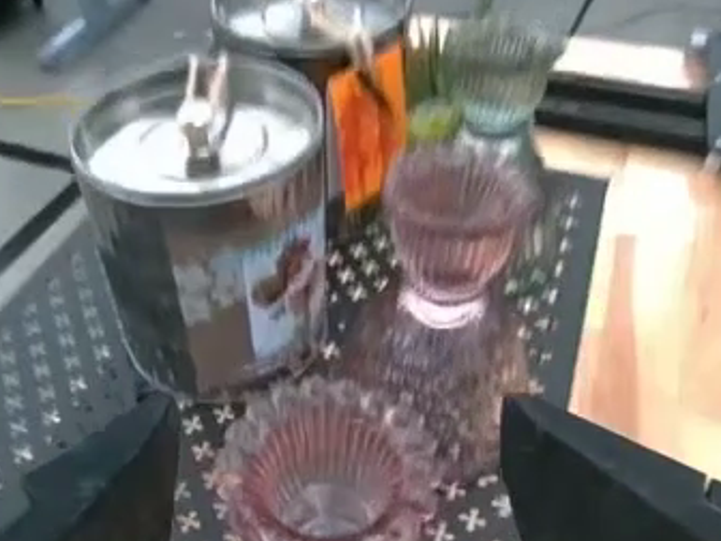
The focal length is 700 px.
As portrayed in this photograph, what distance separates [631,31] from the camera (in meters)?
2.626

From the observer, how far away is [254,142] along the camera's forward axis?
197 millimetres

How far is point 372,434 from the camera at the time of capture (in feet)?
0.432

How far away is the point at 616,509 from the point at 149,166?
0.154m

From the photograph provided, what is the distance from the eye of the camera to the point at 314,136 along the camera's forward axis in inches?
7.77

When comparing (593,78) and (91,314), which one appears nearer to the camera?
(91,314)

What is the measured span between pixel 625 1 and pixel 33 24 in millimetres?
2231

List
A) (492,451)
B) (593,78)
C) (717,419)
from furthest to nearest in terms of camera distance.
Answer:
(593,78)
(717,419)
(492,451)

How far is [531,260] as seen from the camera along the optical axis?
29.4 cm

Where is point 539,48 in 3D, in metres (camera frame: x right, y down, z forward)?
(0.060, -0.075, 0.249)

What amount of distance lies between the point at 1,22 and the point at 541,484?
293.7 centimetres

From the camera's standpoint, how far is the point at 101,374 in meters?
0.243

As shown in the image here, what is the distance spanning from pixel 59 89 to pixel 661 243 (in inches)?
83.67

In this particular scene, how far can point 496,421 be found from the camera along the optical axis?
22.0 cm

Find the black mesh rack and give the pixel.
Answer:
(1, 421)

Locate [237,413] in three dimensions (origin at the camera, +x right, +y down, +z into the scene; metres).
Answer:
(-0.043, 0.049, 0.232)

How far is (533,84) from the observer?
0.252m

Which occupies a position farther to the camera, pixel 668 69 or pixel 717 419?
pixel 668 69
